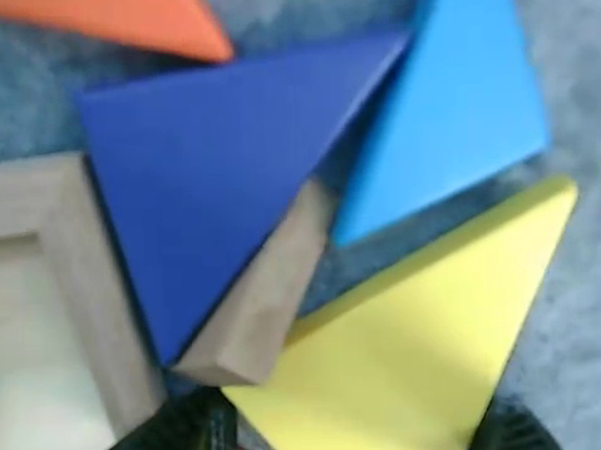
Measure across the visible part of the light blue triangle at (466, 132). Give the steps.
Actual span ≈ 2.2 cm
Edges: (385, 101), (526, 156)
Span in pixels = sqrt((526 - 385)^2 + (156 - 101)^2) = 151 px
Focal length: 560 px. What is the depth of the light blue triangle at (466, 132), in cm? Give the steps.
Distance = focal length * actual span / span in pixels = 560 * 2.2 / 151 = 8.2 cm
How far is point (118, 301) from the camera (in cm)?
9.4
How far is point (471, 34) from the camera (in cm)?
7.4
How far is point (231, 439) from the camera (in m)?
0.112
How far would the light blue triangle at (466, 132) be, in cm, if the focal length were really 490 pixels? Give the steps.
Distance = focal length * actual span / span in pixels = 490 * 2.2 / 151 = 7.1 cm
